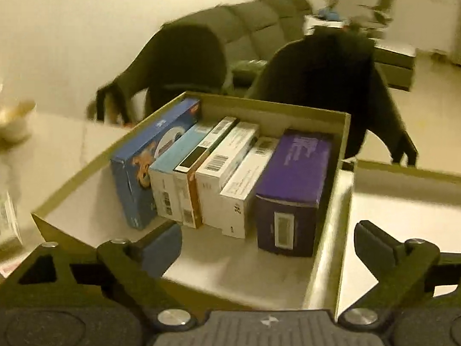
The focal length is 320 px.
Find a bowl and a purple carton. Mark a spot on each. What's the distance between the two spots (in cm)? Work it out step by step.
Bowl: at (14, 123), depth ≈ 49.2 cm
Purple carton: at (287, 196), depth ≈ 30.8 cm
Gap across the image ≈ 54.4 cm
Depth gap = 49.2 - 30.8 = 18.4 cm
Distance = √(gap across the image² + depth gap²) = √(54.4² + 18.4²) = 57.4 cm
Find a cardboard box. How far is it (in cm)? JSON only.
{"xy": [238, 192], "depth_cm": 34.2}
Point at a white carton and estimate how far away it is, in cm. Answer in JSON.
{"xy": [214, 173], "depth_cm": 34.3}
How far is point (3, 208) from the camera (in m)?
0.34
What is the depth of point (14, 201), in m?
0.38
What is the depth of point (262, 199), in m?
0.31
